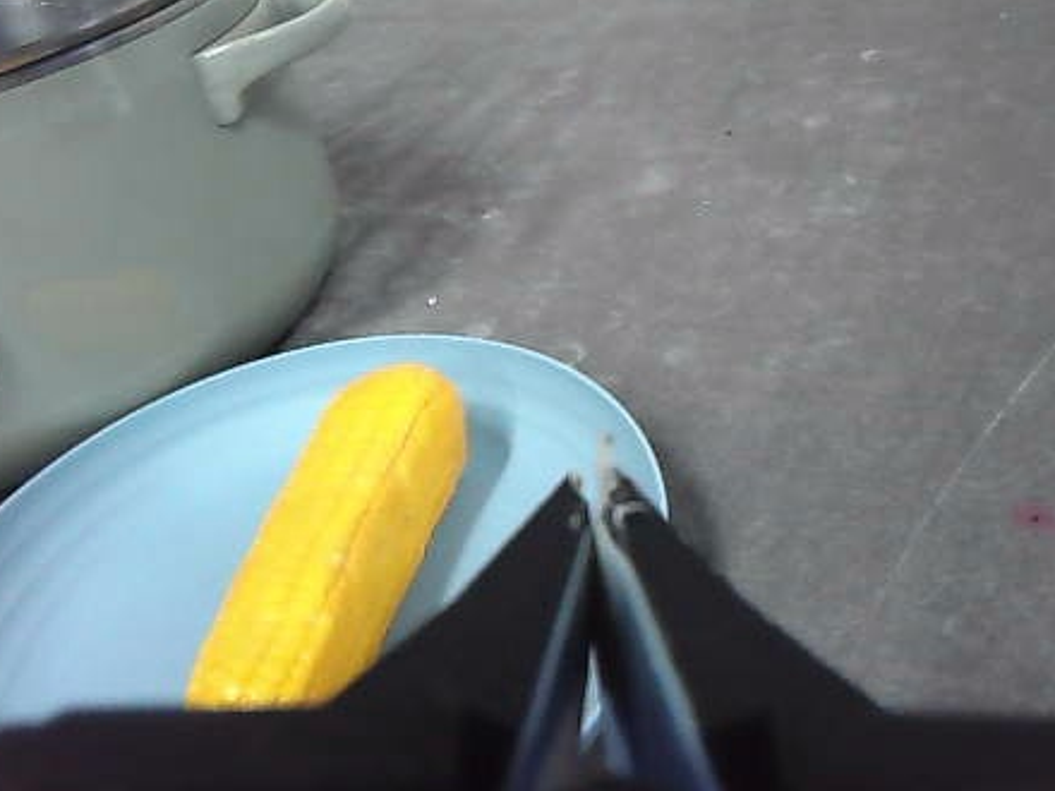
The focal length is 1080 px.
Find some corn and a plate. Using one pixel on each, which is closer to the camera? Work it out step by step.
Corn: pixel (341, 533), depth ≈ 26.6 cm
Plate: pixel (29, 619), depth ≈ 30.1 cm
Compare the depths: 26.6 < 30.1
Closer to the camera: corn
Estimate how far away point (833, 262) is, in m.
0.408
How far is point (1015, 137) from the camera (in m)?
0.467
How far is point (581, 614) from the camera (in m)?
0.112
